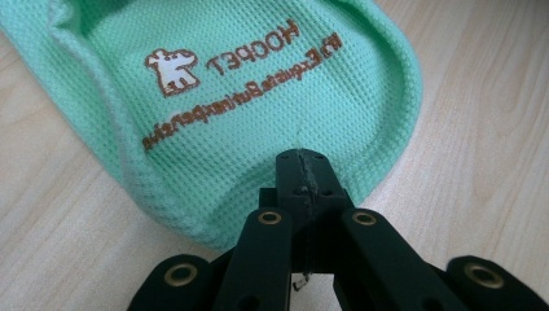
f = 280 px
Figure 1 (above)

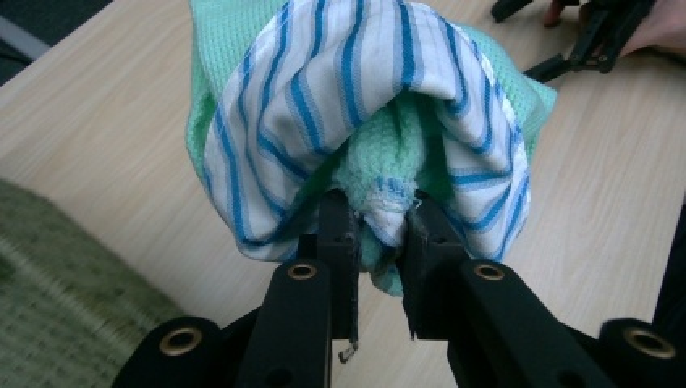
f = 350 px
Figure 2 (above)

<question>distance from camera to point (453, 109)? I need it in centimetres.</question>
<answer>Roughly 7 centimetres.</answer>
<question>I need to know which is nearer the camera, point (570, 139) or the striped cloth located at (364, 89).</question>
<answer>The striped cloth located at (364, 89) is closer.</answer>
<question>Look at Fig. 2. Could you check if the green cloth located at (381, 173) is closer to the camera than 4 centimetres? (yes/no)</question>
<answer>No.</answer>
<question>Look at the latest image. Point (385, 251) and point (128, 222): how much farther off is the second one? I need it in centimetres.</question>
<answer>20 centimetres more distance.</answer>
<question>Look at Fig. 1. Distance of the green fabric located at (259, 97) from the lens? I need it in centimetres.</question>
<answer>10 centimetres, roughly.</answer>
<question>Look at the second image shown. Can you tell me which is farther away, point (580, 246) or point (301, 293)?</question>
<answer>Point (580, 246) is further.</answer>
